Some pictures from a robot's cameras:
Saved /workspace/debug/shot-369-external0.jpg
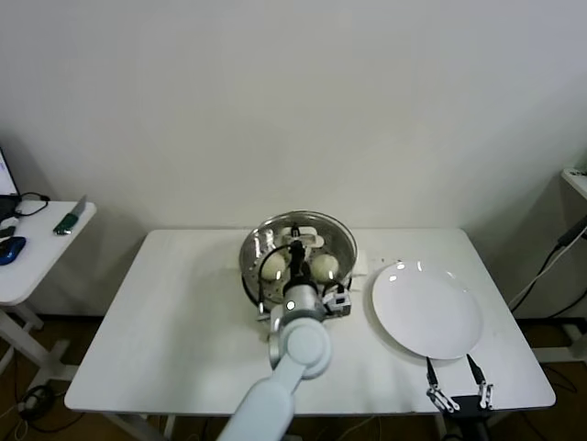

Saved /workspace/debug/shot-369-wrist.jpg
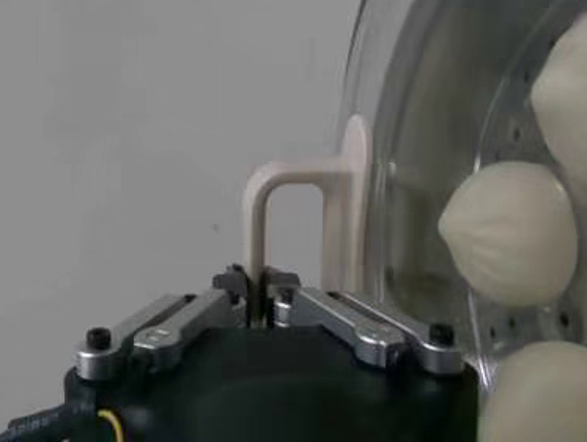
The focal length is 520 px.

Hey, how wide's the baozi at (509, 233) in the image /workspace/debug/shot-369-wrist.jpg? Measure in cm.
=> 6.2 centimeters
